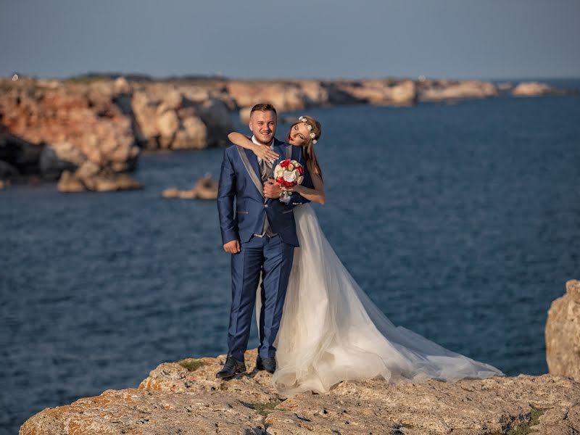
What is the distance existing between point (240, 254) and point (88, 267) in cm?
3033

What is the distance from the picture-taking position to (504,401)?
21.3 ft

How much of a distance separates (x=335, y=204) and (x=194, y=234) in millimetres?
12768

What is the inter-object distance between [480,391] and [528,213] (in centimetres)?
4353

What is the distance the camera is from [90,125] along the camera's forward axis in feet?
212

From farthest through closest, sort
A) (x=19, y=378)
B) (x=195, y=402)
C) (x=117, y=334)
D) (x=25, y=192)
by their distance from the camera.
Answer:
(x=25, y=192) > (x=117, y=334) > (x=19, y=378) > (x=195, y=402)

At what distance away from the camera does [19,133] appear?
2532 inches

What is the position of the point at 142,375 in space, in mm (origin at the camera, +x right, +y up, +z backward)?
(-4211, -4522, -21820)

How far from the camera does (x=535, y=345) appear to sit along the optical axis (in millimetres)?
24780

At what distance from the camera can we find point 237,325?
710 cm

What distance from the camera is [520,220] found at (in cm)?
4564

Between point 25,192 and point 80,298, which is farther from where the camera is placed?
point 25,192

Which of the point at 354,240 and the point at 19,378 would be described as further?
the point at 354,240

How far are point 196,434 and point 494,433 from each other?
2310mm

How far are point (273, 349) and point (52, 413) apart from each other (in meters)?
2.10

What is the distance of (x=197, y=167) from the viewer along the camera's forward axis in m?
69.5

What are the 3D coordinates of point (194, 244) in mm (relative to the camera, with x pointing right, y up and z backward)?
(-5073, -1447, -40691)

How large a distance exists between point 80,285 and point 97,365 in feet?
34.0

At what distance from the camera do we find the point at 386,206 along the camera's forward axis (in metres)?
51.8

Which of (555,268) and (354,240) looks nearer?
(555,268)

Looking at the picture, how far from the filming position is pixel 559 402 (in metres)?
6.49

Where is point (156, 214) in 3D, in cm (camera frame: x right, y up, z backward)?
(-851, 16, -4864)

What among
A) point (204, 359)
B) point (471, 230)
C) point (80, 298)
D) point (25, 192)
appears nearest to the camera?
point (204, 359)
